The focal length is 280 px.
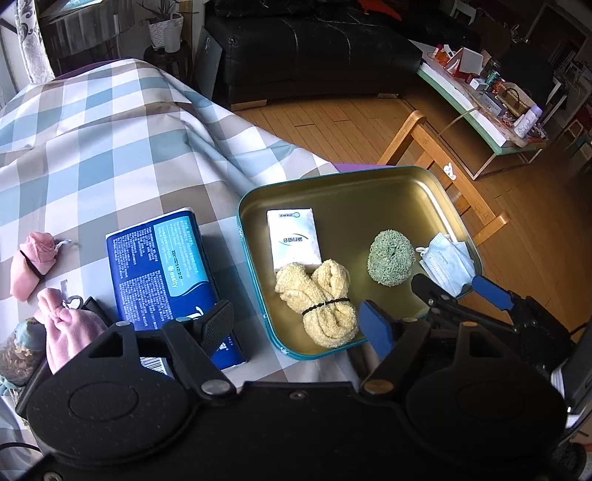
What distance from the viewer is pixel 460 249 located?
12.75 inches

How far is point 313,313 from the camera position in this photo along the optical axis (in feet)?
0.799

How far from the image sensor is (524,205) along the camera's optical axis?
1154 millimetres

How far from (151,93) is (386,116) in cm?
108.7

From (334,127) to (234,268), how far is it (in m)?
0.934

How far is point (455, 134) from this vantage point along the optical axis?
4.108ft

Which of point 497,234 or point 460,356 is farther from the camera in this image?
point 497,234

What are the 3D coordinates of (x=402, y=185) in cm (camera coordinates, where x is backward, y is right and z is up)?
(-39.0, 15.6, 8.4)

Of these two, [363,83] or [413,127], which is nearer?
[413,127]

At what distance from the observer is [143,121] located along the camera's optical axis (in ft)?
1.208

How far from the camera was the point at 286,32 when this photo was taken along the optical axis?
0.767 metres

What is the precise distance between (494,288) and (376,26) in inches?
55.68

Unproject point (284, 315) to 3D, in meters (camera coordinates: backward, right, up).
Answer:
(-0.272, -0.014, -0.075)

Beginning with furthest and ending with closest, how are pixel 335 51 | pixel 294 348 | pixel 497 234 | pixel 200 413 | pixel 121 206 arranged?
1. pixel 497 234
2. pixel 335 51
3. pixel 121 206
4. pixel 294 348
5. pixel 200 413

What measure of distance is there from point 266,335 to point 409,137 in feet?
1.218

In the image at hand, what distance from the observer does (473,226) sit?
3.126 feet

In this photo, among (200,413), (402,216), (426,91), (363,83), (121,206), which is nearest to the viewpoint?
(200,413)

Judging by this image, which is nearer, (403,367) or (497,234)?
(403,367)

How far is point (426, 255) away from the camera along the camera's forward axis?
1.060 feet

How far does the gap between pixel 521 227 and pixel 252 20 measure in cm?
149.7

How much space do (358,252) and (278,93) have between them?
0.906 meters

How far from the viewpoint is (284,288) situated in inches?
10.13

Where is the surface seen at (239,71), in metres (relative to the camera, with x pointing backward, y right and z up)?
(-0.806, -0.203, 0.583)
